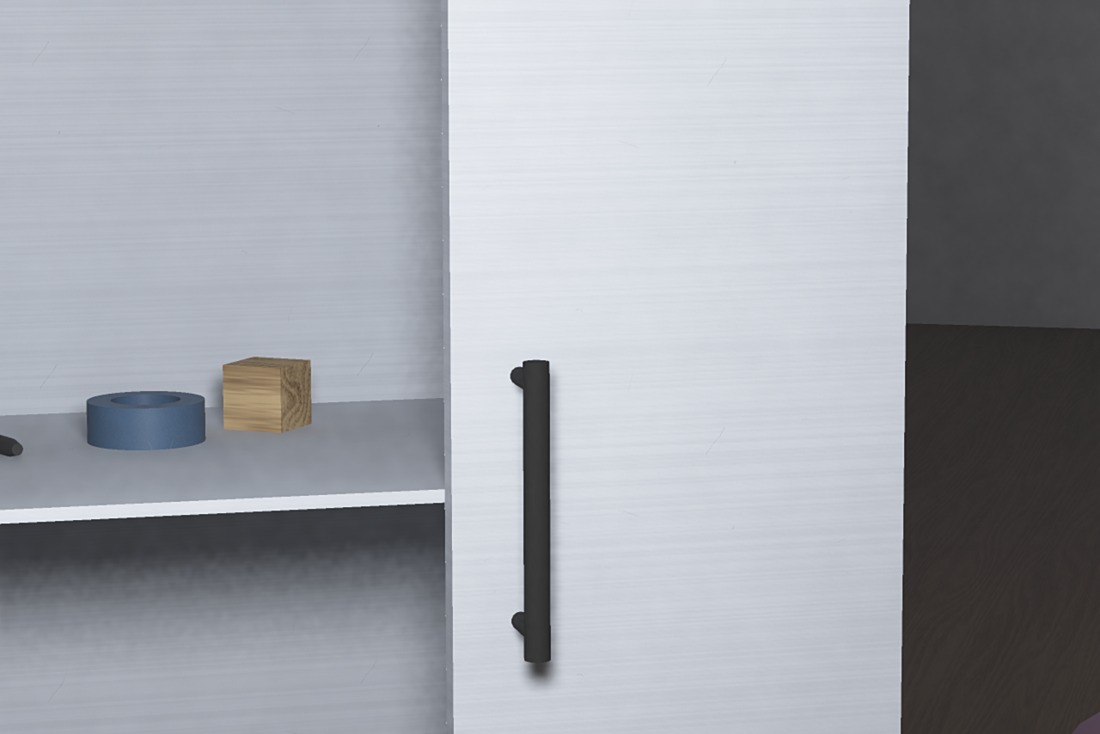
Input: Wider than 0.2ft? I mean the block at (266,394).
Output: No
Input: Along the viewing direction, how far away is the block at (266,394)?
Output: 5.0ft
Input: What depth does the camera see the roll of tape at (145,420) at?
Output: 4.8ft
